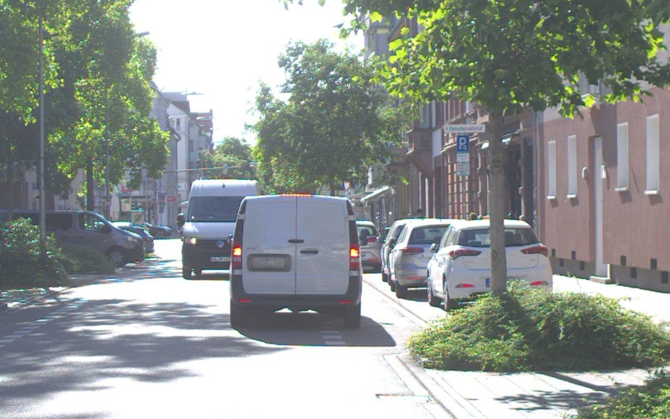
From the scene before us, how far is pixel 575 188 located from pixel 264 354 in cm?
2415

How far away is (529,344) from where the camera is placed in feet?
63.7

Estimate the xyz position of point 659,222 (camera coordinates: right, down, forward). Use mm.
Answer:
(6098, 246, 35441)

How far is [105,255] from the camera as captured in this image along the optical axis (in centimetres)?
5579

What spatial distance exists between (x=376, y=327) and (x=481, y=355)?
7.26 meters

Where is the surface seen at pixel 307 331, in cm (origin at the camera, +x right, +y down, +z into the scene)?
(-38, 169, 2619)

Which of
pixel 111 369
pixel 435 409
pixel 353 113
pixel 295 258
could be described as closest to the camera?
pixel 435 409

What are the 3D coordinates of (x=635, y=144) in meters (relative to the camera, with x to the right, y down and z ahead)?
(6.01, -1.29, 37.72)

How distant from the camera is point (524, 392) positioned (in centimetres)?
1705

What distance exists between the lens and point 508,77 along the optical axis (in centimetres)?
1941

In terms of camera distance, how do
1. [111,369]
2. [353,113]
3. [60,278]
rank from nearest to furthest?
[111,369], [60,278], [353,113]

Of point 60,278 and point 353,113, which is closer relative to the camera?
point 60,278

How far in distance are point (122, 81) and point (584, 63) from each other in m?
50.9

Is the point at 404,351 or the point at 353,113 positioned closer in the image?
the point at 404,351

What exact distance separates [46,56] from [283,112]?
89.7ft

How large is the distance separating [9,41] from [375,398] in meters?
24.3

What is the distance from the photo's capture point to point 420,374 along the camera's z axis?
771 inches

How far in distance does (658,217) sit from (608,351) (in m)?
16.6

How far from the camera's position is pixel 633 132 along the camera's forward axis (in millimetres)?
37763

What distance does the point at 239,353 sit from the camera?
22.1 m

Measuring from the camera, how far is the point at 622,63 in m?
19.2

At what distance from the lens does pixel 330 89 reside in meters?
68.4
